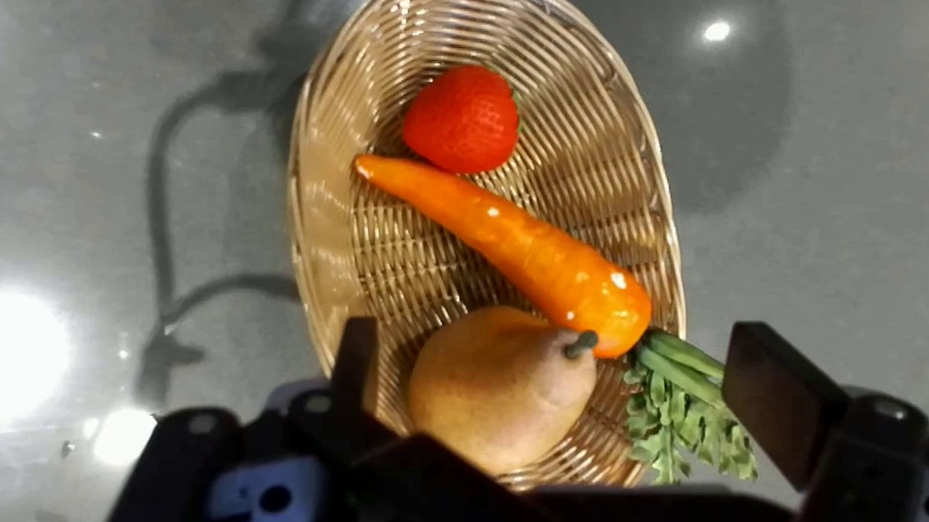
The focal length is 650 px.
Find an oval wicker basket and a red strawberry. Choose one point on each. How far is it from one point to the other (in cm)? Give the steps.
Oval wicker basket: at (323, 214), depth: about 25.2 cm
Red strawberry: at (463, 120), depth: about 25.6 cm
Difference in the image plane: about 6.6 cm
Depth difference = 25.6 - 25.2 = 0.4 cm
Straight-line distance = sqrt(difference in the image plane^2 + depth difference^2) = sqrt(6.6^2 + 0.4^2) = 6.6 cm
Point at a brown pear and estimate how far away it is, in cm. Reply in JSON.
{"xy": [488, 391], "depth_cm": 22.7}
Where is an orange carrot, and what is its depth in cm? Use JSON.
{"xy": [507, 241], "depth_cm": 27.0}
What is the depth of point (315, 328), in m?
0.226
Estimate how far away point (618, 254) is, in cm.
29.7
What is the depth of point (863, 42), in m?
0.394
